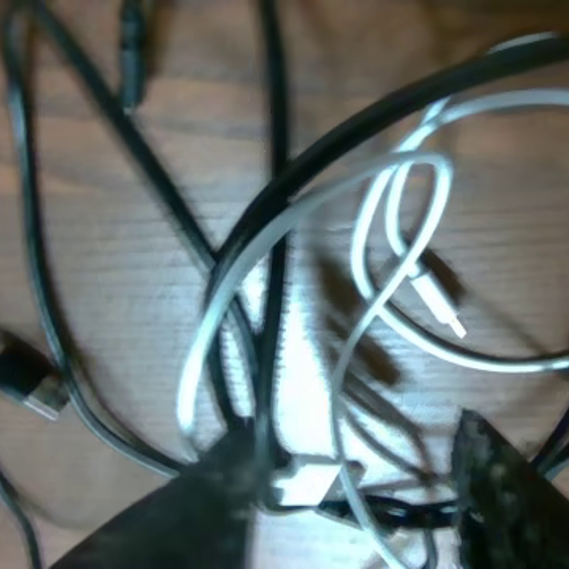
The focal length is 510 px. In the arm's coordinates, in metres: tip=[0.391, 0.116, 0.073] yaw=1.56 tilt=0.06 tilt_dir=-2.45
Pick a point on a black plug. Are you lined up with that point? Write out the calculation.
Black plug: pixel (18, 370)
Going straight down, the gripper lands at: (356, 296)
Gap right in the image ≈ -0.123 m
Gap up in the image ≈ -0.032 m
Image right, in the arm's axes = (cos(yaw), sin(yaw)) = (cos(1.56), sin(1.56)) = (0.011, 1.000)
Image up, in the arm's axes = (-sin(yaw), cos(yaw)) = (-1.000, 0.011)
Move = gap right × image right + gap up × image up = -0.123 × (0.011, 1.000) + (-0.032) × (-1.000, 0.011) = (0.031, -0.123) m
Goal = tip + move = (0.391, 0.116) + (0.031, -0.123) = (0.422, -0.007) m
Length of the move = √(0.031² + (-0.123)²) = 0.127 m
Lined up (within 0.02 m)? 0.127 ≥ 0.02, so no
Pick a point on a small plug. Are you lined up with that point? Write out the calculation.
Small plug: pixel (435, 297)
Going straight down, the gripper lands at: (356, 296)
Gap right in the image ≈ 0.025 m
Gap up in the image ≈ 0.001 m
Image right, in the arm's axes = (cos(yaw), sin(yaw)) = (cos(1.56), sin(1.56)) = (0.011, 1.000)
Image up, in the arm's axes = (-sin(yaw), cos(yaw)) = (-1.000, 0.011)
Move = gap right × image right + gap up × image up = 0.025 × (0.011, 1.000) + 0.001 × (-1.000, 0.011) = (-0.001, 0.025) m
Goal = tip + move = (0.391, 0.116) + (-0.001, 0.025) = (0.390, 0.141) m
Length of the move = √((-0.001)² + 0.025²) = 0.025 m
Lined up (within 0.02 m)? 0.025 ≥ 0.02, so no
